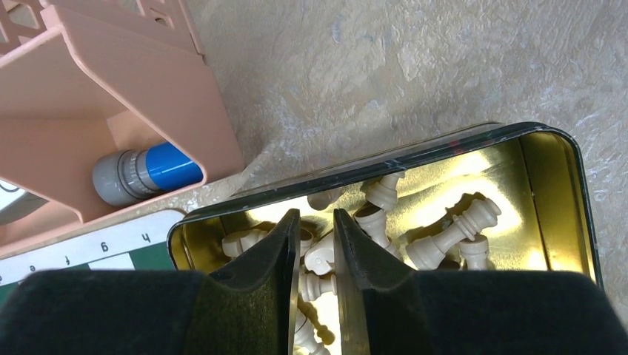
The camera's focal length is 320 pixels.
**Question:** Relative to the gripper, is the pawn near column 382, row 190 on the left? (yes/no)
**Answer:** No.

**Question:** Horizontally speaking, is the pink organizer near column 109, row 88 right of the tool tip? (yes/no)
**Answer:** No.

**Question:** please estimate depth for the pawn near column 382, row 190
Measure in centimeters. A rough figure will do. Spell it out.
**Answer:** Sixteen centimetres.

